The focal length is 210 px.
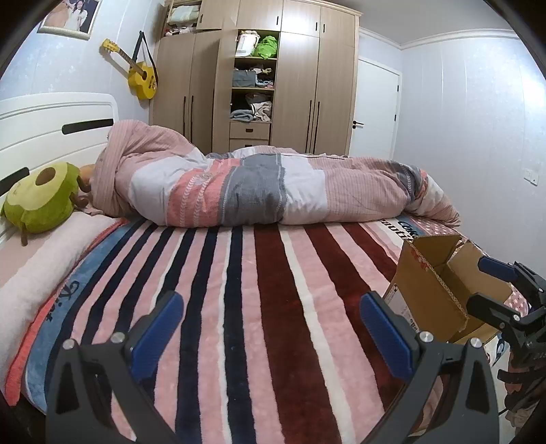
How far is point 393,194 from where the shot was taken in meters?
0.71

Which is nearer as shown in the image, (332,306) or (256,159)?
(332,306)

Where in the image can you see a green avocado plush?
(38, 202)

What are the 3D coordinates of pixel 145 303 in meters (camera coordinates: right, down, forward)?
(-0.244, 0.138, 0.333)

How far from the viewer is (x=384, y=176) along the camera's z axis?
735 mm

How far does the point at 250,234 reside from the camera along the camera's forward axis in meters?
0.61

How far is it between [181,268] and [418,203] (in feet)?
3.07

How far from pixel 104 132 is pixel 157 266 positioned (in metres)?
1.20

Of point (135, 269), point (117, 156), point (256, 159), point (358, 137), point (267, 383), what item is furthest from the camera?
point (358, 137)

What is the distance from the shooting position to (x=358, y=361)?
0.26 metres

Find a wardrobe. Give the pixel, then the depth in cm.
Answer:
(259, 75), 170.8 cm

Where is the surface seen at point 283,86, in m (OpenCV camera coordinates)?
(0.112, -1.431, 1.703)

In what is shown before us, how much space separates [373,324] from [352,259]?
434 millimetres

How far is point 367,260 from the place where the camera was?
0.49 m

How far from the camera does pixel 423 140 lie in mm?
1939

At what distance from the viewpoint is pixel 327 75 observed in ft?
5.41

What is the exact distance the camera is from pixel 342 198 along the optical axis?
25.92 inches

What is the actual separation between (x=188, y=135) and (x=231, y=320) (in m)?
2.05

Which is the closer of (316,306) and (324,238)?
(316,306)
